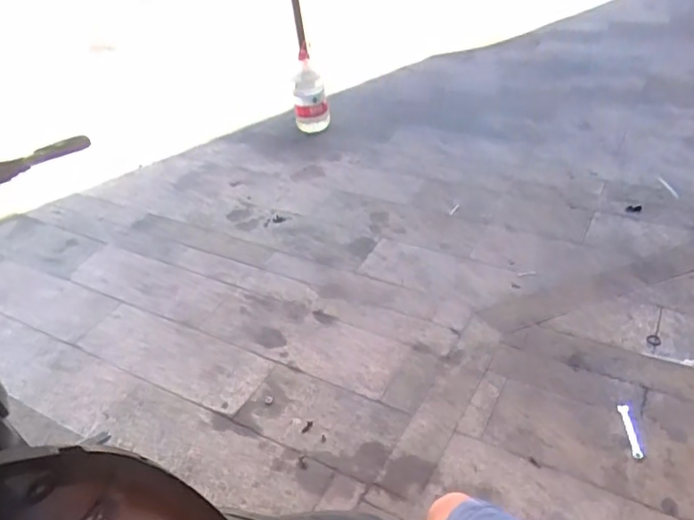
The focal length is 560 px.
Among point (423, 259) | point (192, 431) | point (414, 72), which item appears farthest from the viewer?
point (414, 72)

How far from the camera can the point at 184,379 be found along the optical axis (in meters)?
1.379

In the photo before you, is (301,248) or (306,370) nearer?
(306,370)

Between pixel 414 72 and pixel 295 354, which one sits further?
pixel 414 72

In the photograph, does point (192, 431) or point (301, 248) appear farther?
point (301, 248)

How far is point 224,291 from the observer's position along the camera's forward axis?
158.0 centimetres

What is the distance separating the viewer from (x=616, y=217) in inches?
69.13

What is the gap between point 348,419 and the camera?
126.8 cm

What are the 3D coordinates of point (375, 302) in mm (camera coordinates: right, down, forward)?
(78, 115, 1526)

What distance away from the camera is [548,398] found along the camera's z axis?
1268 mm

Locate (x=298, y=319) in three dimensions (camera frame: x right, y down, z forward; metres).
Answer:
(-0.130, 0.158, 1.498)

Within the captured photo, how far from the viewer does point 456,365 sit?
1.347 metres

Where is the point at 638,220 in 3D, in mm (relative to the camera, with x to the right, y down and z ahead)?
(888, -121, 1707)

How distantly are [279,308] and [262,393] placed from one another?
0.267 m

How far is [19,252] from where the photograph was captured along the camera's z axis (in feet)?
5.822

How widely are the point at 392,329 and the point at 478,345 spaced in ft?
0.728

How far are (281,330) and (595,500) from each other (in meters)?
0.810

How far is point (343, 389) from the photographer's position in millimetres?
1327

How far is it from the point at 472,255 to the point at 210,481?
3.060 feet

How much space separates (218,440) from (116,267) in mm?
705

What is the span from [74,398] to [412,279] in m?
0.904

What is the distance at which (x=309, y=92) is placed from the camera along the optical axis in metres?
1.941

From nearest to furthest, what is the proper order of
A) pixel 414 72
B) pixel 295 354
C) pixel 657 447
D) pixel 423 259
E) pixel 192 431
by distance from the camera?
1. pixel 657 447
2. pixel 192 431
3. pixel 295 354
4. pixel 423 259
5. pixel 414 72
